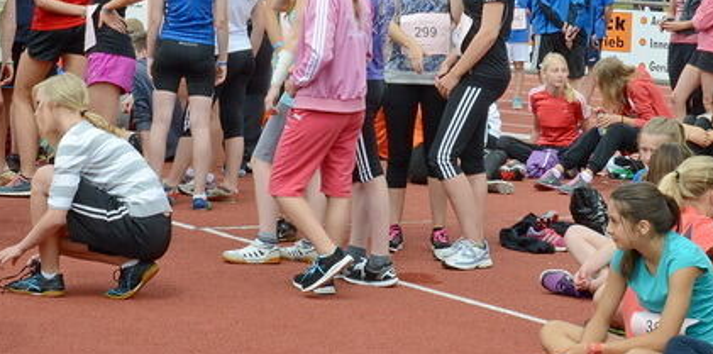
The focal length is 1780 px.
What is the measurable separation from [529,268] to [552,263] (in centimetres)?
25

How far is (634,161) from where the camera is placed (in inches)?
506

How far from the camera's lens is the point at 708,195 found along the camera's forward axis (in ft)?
24.6

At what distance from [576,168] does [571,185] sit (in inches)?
9.1

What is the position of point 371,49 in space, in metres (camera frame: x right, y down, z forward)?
(0.08, -0.65, 9.12)

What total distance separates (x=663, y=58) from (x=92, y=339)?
1480cm

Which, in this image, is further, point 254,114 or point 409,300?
point 254,114

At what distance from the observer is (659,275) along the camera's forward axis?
6793 millimetres

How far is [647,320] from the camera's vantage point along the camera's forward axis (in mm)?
6956

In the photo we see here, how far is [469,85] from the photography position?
30.1 feet

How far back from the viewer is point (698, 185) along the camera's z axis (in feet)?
24.5

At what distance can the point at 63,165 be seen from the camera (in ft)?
27.6

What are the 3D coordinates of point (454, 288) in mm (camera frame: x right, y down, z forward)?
(498, 567, 9028)

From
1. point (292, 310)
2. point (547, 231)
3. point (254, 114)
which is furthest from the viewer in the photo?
point (254, 114)

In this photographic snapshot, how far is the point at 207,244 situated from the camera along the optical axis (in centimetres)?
1008

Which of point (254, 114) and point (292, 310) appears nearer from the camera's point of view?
point (292, 310)

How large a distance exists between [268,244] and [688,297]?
3331 mm

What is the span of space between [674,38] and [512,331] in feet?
21.4

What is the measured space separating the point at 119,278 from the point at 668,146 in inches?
107

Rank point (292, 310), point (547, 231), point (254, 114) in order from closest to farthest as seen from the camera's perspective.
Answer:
point (292, 310)
point (547, 231)
point (254, 114)

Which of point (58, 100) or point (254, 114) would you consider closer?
point (58, 100)

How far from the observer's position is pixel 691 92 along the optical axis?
1340 centimetres

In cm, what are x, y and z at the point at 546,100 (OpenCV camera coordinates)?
(143, -57, 1335)
